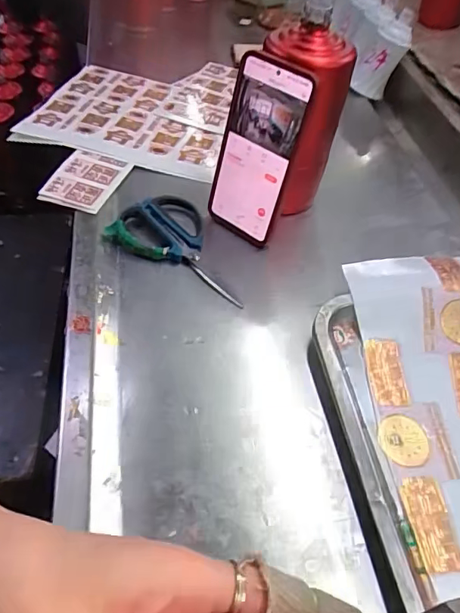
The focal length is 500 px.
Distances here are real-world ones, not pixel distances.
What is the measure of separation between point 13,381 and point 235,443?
1.937 ft

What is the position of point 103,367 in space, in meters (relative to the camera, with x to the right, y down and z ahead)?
(-0.102, 0.049, 0.400)

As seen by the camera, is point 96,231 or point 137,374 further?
point 96,231

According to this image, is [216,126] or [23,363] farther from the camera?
[23,363]

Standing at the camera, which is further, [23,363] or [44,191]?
[23,363]

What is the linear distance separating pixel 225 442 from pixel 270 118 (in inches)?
11.24

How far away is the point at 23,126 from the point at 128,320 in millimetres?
336

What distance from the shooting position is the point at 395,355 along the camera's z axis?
1.392 ft

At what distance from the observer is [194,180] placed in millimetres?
588

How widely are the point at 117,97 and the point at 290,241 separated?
0.344 metres

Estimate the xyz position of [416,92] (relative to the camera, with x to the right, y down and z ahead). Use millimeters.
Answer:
(255, -293, 681)

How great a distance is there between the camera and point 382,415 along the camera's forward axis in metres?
0.391

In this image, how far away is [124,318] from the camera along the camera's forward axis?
444mm

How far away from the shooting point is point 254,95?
0.454 metres

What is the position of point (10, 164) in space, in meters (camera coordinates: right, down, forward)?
(-0.470, -0.304, 1.053)

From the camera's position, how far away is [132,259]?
19.24 inches

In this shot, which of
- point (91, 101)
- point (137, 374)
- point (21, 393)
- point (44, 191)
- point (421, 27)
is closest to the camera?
point (137, 374)

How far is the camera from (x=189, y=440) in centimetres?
36.9

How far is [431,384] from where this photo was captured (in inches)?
16.20

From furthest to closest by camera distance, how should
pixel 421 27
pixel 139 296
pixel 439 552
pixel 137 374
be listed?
pixel 421 27 > pixel 139 296 > pixel 137 374 > pixel 439 552

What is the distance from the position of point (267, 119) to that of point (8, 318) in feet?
2.213

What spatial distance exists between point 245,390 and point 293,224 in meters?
0.233

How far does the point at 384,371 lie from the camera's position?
1.361 feet
